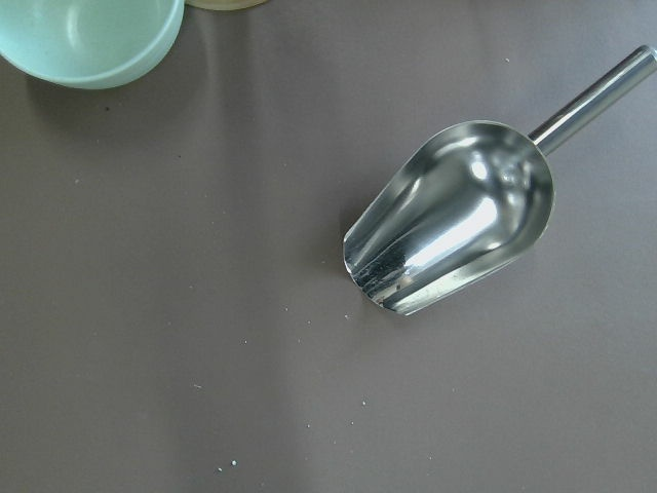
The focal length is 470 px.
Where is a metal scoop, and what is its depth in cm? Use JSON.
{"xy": [451, 217], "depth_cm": 32.4}
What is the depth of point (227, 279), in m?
0.35
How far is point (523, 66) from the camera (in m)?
0.35
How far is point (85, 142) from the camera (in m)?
0.35
